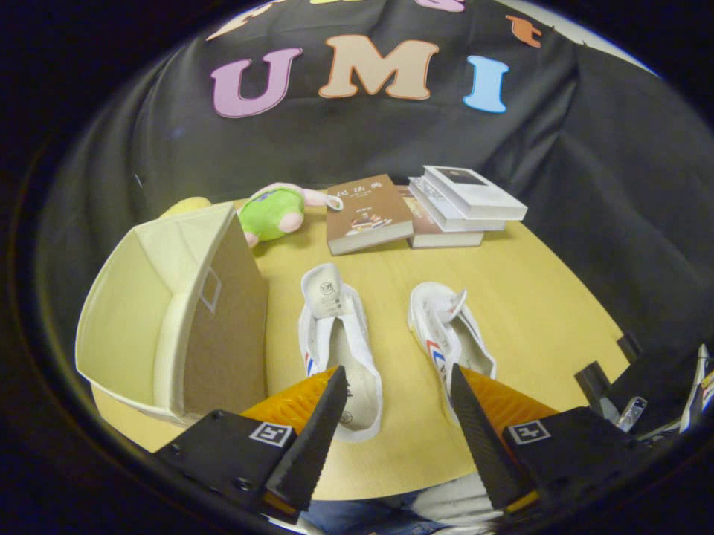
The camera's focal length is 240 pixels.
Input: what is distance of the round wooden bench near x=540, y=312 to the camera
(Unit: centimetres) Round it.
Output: The round wooden bench near x=540, y=312 sits about 34 cm away.
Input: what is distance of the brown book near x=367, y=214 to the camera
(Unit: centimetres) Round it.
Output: The brown book near x=367, y=214 sits about 48 cm away.
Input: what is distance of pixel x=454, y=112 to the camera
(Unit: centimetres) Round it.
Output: Pixel x=454, y=112 sits about 64 cm away.
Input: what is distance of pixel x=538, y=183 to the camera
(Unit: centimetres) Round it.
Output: Pixel x=538, y=183 sits about 82 cm away.
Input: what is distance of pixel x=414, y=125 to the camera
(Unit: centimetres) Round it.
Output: Pixel x=414, y=125 sits about 69 cm away.
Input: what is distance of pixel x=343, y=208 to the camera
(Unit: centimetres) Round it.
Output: Pixel x=343, y=208 sits about 53 cm away.
